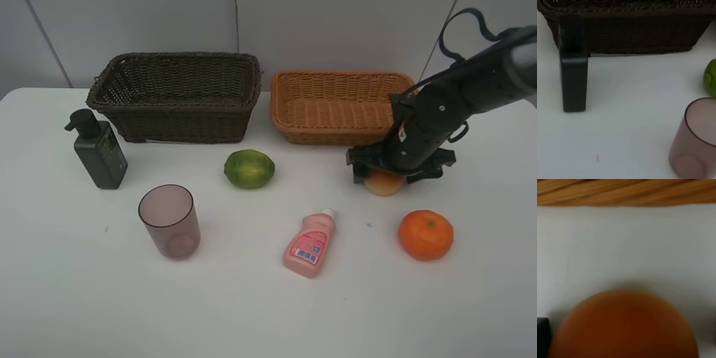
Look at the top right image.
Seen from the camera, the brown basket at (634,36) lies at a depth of 45.1 cm.
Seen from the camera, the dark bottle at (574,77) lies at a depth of 35.3 cm.
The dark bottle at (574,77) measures 3.7 cm across.
